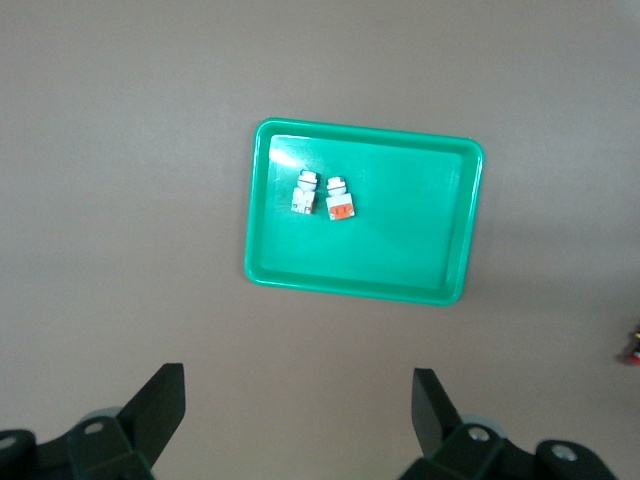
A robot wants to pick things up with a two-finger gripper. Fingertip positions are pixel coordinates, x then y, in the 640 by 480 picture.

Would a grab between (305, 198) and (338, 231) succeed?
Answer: No

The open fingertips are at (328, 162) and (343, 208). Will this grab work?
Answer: No

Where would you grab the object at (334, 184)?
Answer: [[320, 200], [356, 193]]

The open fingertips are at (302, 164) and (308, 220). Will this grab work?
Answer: Yes

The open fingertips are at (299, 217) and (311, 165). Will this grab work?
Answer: Yes

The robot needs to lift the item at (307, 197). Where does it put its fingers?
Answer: [[289, 188], [321, 195]]

